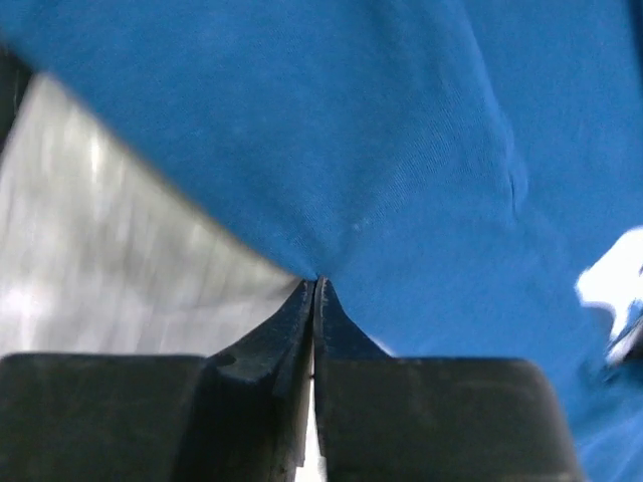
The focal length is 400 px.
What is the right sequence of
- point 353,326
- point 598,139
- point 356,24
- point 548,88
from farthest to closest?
point 598,139 > point 548,88 > point 356,24 > point 353,326

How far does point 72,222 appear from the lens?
0.110 metres

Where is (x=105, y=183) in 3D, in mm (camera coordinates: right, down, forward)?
(-62, -16, 109)

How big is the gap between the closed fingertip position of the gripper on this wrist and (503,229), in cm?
9.1

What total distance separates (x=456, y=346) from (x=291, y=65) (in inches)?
6.06

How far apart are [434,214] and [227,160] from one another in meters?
0.084

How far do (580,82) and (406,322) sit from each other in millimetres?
125

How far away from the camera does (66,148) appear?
10.2 centimetres

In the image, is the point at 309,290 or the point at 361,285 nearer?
the point at 309,290

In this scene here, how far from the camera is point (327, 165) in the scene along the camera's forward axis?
13.3 cm

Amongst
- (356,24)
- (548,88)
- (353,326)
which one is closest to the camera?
(353,326)

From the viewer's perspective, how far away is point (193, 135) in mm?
114

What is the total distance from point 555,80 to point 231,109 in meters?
0.129

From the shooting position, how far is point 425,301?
177 mm

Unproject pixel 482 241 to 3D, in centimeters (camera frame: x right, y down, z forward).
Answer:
(6.8, 0.1, 17.5)

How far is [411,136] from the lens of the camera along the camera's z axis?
0.140m

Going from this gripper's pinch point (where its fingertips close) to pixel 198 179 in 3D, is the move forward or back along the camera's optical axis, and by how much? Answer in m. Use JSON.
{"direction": "back", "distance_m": 0.030}

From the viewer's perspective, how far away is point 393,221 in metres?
0.152

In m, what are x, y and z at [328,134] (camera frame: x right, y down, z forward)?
(0.000, -0.034, 0.129)

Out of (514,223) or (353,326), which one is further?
(514,223)

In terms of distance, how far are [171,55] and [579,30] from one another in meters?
0.150

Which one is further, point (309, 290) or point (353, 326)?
point (309, 290)

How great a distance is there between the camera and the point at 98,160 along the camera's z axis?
0.106m

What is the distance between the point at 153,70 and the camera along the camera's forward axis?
104 millimetres

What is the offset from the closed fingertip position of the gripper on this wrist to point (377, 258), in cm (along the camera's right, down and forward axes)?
(2.4, -1.1, 0.7)

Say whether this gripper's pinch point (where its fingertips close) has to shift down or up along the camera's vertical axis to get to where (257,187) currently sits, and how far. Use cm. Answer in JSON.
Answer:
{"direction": "up", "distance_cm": 3.5}
